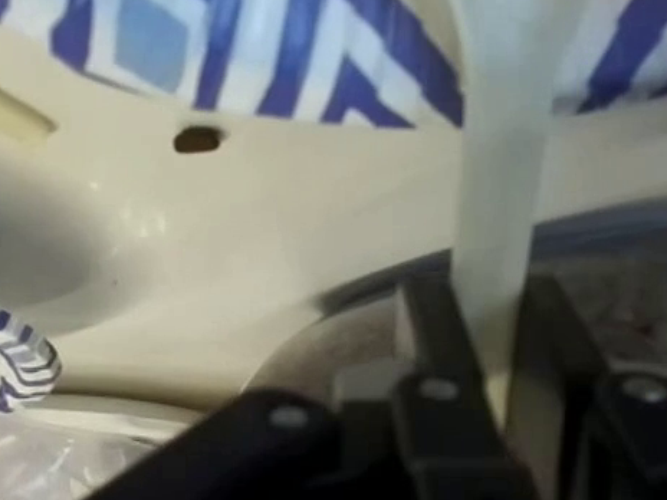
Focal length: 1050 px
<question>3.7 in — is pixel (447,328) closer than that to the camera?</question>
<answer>No</answer>
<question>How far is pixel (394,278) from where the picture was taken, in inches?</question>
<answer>12.5 in</answer>
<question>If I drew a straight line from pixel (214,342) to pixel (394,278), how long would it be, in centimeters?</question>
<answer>8.9 cm</answer>
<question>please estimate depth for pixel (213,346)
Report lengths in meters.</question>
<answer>0.380 m</answer>
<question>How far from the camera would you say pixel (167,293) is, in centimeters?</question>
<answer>33.3 cm</answer>
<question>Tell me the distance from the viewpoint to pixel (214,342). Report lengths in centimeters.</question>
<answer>37.7 cm</answer>
